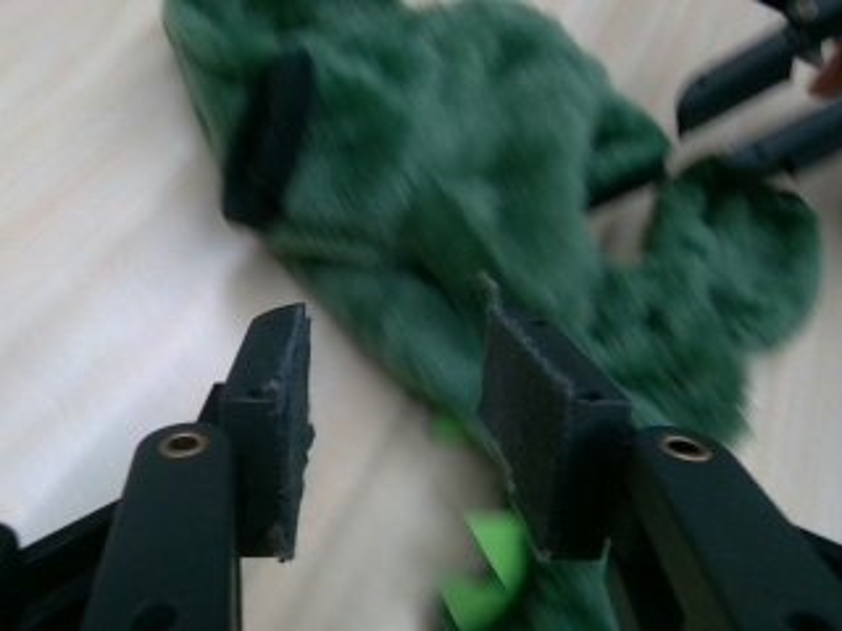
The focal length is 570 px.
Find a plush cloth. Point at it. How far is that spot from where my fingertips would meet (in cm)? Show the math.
Where the fingertips would meet: pixel (396, 353), depth ≈ 11.4 cm
Plush cloth: pixel (427, 132), depth ≈ 16.4 cm
Ahead = object depth - fingertip depth = 16.4 - 11.4 = 5.0 cm
Right of the fingertips ≈ 1.3 cm
Down from the fingertips ≈ -6.0 cm
Distance = sqrt(ahead^2 + right^2 + down^2) = sqrt(5.0^2 + 1.3^2 + (-6.0)^2) = 7.9 cm
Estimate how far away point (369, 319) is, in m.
0.18
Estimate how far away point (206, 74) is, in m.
0.18
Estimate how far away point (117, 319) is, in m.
0.17
